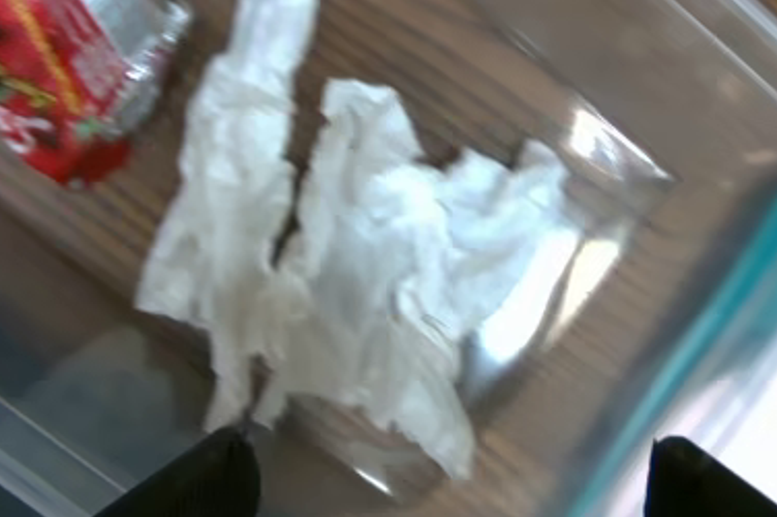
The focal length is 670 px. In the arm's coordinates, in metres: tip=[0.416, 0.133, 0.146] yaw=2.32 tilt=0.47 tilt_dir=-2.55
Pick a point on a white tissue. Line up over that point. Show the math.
White tissue: pixel (207, 265)
Spot straight below the gripper: (421, 330)
Offset right in the picture: about -0.067 m
Offset up in the picture: about 0.022 m
Picture right, in the arm's axes = (cos(yaw), sin(yaw)) = (cos(2.32), sin(2.32)) = (-0.681, 0.732)
Picture up, in the arm's axes = (-sin(yaw), cos(yaw)) = (-0.732, -0.681)
Move = offset right * picture right + offset up * picture up = -0.067 * (-0.681, 0.732) + 0.022 * (-0.732, -0.681) = (0.030, -0.064) m
Goal = tip + move = (0.416, 0.133) + (0.030, -0.064) = (0.446, 0.069) m
Length of the move = sqrt(0.030^2 + (-0.064)^2) = 0.071 m
Lined up before moving (within 0.02 m)? 0.071 >= 0.02, so no
